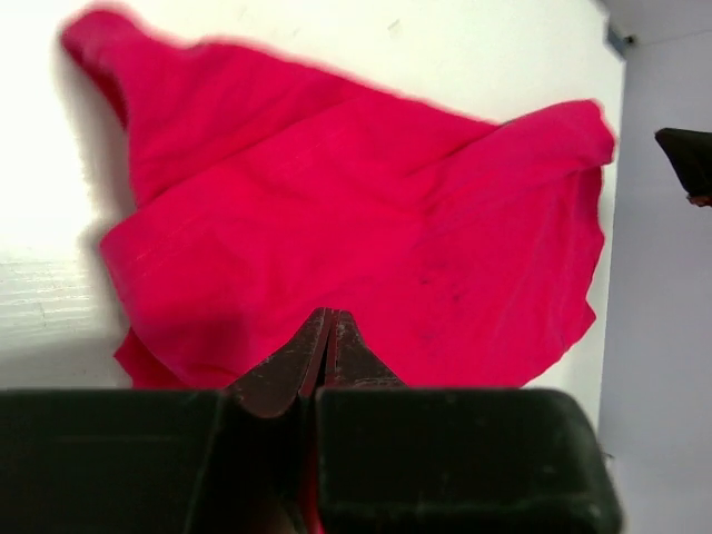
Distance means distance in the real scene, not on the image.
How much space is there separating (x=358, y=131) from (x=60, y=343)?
0.194 metres

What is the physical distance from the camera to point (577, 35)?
0.551 metres

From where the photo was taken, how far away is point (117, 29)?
0.537ft

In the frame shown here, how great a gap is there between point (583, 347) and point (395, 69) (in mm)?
554

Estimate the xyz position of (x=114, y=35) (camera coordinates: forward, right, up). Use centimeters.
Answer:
(16.2, -8.8, 8.9)

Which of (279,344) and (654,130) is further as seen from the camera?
(654,130)

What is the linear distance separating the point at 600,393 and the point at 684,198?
0.357 metres

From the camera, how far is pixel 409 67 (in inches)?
12.65

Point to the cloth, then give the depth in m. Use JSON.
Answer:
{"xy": [367, 223], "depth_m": 0.276}

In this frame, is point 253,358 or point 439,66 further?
point 439,66

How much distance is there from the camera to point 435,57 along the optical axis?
0.343m

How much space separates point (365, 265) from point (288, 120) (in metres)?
0.097

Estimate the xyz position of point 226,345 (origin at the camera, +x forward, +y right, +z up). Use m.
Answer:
(0.202, -0.056, -0.034)

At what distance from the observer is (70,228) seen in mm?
179

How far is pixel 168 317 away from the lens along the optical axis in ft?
0.602

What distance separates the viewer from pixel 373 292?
0.294 meters

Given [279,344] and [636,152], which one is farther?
[636,152]

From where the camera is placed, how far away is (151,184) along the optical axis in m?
0.180
